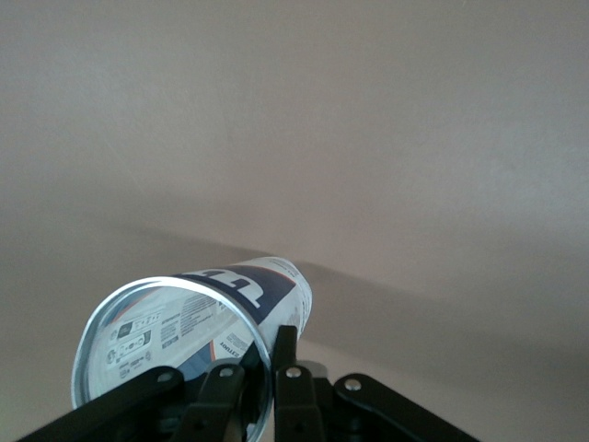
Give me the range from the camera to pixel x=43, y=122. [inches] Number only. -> 14.0
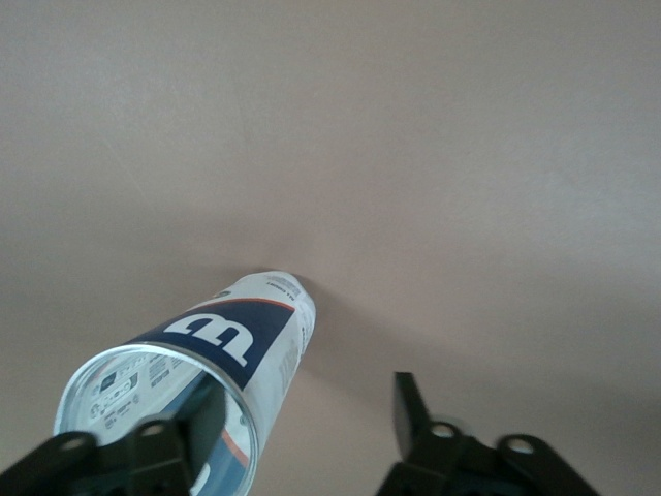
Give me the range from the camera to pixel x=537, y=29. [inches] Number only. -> 11.8
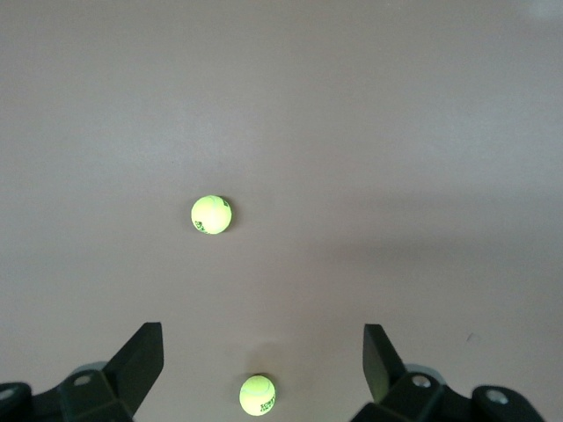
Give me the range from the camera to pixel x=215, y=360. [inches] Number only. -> 26.6
